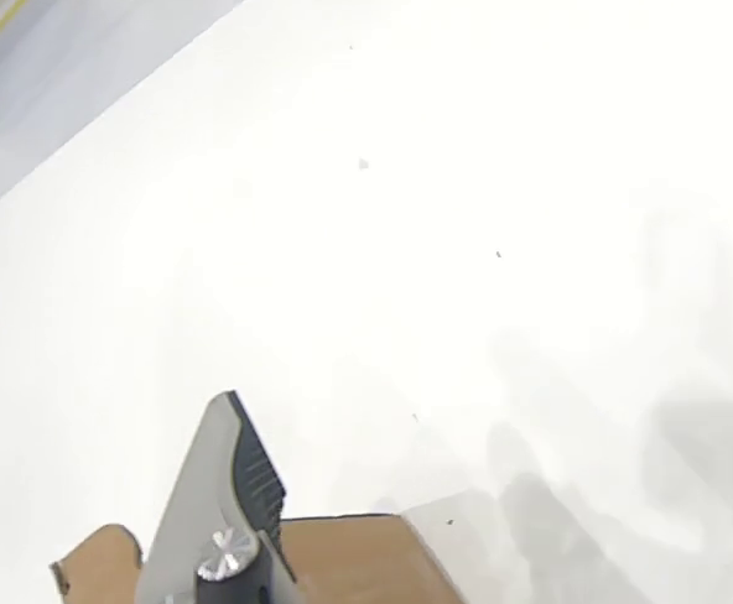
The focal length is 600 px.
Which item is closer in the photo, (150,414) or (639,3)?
(639,3)

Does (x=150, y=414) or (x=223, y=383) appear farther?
(x=150, y=414)

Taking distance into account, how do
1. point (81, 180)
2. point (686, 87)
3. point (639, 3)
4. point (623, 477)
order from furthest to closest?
point (81, 180) → point (639, 3) → point (686, 87) → point (623, 477)

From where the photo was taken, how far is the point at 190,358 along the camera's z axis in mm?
379

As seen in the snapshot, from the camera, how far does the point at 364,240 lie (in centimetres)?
30.7

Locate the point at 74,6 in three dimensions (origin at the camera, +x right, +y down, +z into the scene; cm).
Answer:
(-122.3, -126.3, 301.8)

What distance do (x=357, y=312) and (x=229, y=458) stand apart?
19.3 cm

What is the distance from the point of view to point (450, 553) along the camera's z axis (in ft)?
0.73

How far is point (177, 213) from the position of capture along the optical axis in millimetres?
437

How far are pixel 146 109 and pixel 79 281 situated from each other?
0.14 metres

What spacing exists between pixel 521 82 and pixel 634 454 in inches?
6.80

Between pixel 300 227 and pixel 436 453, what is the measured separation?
0.516 feet

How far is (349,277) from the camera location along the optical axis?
1.004 ft

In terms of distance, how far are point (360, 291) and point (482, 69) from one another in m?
0.12

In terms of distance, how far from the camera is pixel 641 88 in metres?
0.23

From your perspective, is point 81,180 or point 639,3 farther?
point 81,180

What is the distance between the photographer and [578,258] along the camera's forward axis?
22.1 cm

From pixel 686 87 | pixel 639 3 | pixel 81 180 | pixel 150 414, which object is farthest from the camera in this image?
pixel 81 180

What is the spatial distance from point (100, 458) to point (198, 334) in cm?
11.3

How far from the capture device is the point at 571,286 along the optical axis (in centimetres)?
22.0

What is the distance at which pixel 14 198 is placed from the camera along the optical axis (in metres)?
0.65

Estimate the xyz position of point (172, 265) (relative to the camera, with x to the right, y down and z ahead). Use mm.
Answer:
(-117, -21, 423)

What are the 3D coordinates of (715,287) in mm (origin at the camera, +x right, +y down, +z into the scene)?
(117, -6, 182)
